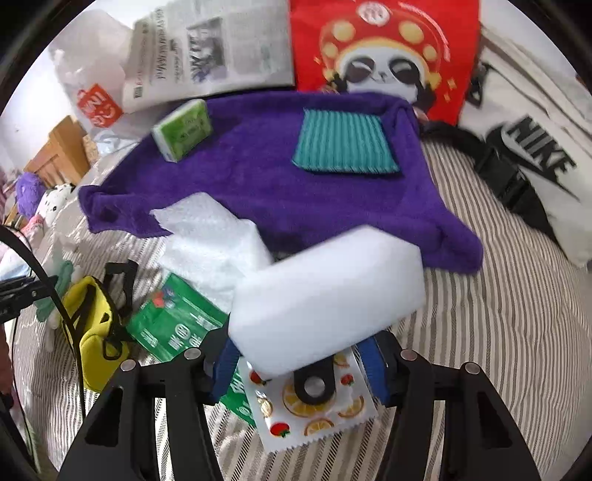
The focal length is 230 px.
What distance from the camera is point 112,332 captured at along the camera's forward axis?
4.04 inches

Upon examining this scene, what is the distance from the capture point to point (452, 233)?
0.118m

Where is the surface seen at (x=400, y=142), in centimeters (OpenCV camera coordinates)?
(9.9, -10.9, 19.2)

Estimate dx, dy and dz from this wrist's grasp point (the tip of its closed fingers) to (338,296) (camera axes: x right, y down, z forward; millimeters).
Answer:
(14, -19, -40)

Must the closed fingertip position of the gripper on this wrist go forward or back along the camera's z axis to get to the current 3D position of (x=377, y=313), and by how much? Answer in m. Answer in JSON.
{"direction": "back", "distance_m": 0.041}

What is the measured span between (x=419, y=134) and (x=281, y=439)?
0.323 m

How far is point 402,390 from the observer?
0.061m

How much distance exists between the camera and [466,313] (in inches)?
4.80

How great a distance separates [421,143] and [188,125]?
284 millimetres

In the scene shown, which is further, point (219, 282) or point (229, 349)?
point (219, 282)

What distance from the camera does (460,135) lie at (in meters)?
0.213

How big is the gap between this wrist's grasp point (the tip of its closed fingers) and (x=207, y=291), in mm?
63

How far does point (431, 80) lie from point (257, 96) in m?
0.227

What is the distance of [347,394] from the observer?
0.106 metres

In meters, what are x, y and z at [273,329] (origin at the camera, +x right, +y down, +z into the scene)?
(-0.011, 0.031, 0.086)

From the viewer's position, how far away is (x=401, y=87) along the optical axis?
0.206 m

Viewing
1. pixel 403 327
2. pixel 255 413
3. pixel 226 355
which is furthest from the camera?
pixel 403 327

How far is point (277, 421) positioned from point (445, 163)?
0.285 meters

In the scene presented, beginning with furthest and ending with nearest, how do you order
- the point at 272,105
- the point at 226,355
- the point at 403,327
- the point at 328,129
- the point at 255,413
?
the point at 272,105 > the point at 328,129 > the point at 403,327 > the point at 255,413 > the point at 226,355

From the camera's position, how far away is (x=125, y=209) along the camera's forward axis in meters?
0.163

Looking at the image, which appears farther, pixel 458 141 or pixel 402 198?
pixel 458 141

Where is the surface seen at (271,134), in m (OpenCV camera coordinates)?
(-0.034, -0.136, 0.239)

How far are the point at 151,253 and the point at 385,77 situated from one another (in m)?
0.318

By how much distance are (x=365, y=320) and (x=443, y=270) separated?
0.307ft

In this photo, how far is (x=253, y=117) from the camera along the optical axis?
0.265m

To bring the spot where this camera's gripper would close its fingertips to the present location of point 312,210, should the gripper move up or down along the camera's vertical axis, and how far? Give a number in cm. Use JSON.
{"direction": "up", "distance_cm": 6.0}

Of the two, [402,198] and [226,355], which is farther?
[402,198]
